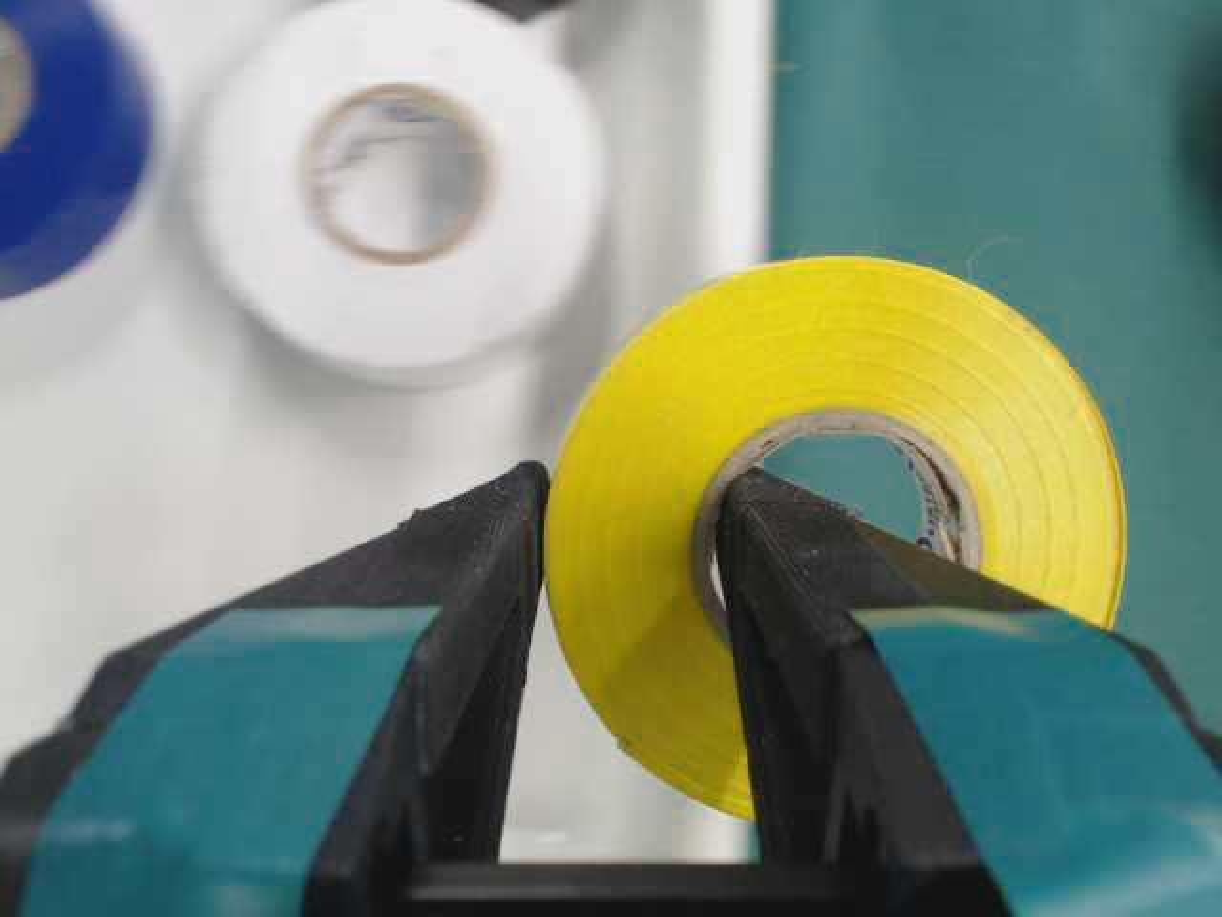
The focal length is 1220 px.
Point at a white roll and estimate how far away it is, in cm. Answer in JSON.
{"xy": [401, 182], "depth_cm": 25.0}
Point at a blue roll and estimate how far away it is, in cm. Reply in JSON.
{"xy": [73, 142], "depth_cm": 23.3}
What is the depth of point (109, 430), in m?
0.243
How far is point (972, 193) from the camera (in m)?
0.251
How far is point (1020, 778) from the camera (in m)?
0.062
